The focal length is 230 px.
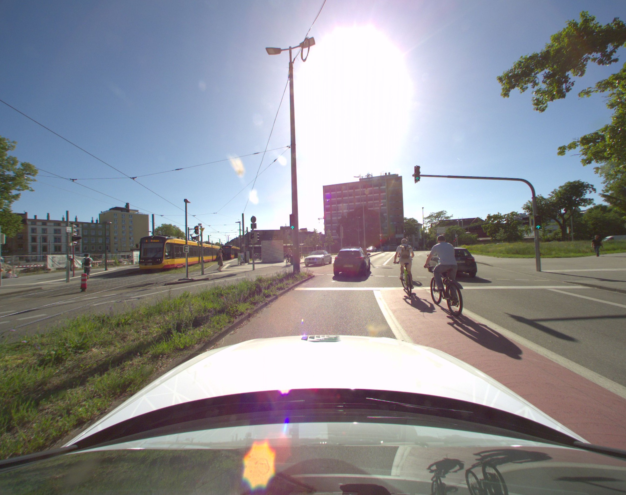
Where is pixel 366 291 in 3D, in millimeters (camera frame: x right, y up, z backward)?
(1716, -1582, -8237)

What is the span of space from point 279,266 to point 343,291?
1492cm

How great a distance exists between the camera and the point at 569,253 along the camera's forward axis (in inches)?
856

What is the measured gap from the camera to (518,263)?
56.6 feet

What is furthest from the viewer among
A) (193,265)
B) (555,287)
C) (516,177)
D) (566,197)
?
(566,197)

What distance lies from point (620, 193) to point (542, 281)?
20.2 ft

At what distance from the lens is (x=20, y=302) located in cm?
883

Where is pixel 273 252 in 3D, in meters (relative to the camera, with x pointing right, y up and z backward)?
(-5.68, -0.87, -30.03)

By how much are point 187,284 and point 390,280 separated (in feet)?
32.8

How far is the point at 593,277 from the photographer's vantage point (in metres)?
10.1

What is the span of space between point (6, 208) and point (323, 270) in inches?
1911

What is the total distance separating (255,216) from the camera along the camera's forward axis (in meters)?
20.1

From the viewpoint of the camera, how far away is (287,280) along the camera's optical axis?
9552mm

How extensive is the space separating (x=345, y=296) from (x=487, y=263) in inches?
659

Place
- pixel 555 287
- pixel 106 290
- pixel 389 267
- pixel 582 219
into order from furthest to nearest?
pixel 582 219
pixel 389 267
pixel 106 290
pixel 555 287

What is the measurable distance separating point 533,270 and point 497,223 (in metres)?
79.6

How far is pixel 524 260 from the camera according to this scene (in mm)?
18952

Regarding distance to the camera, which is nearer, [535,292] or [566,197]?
[535,292]

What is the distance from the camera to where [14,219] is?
32.3 meters

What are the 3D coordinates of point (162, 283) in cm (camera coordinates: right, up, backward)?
(-840, -201, -1272)

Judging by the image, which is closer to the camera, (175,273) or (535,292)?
(535,292)

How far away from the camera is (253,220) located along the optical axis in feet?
66.1

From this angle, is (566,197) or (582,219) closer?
(566,197)
